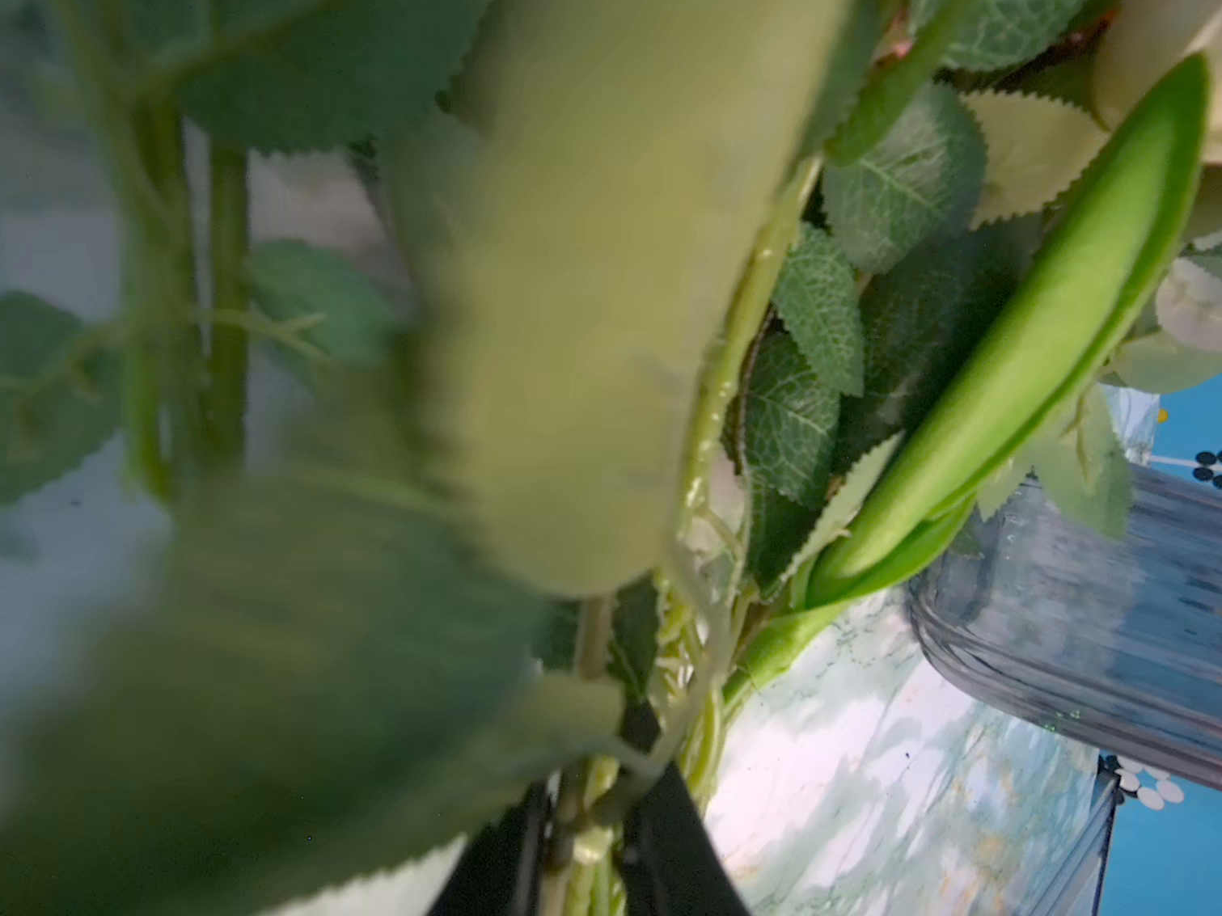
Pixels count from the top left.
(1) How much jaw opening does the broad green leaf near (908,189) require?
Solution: Approximately 21 mm
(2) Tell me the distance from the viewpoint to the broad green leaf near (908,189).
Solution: Approximately 99 mm
